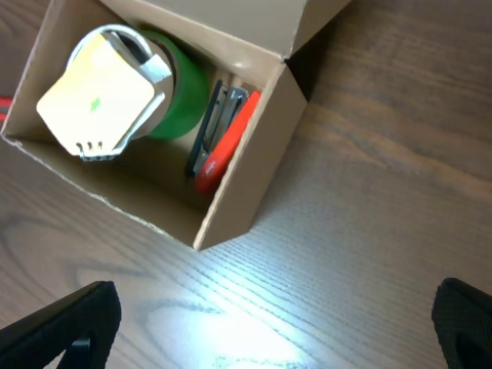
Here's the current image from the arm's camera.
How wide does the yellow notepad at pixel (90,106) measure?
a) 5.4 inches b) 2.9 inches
b

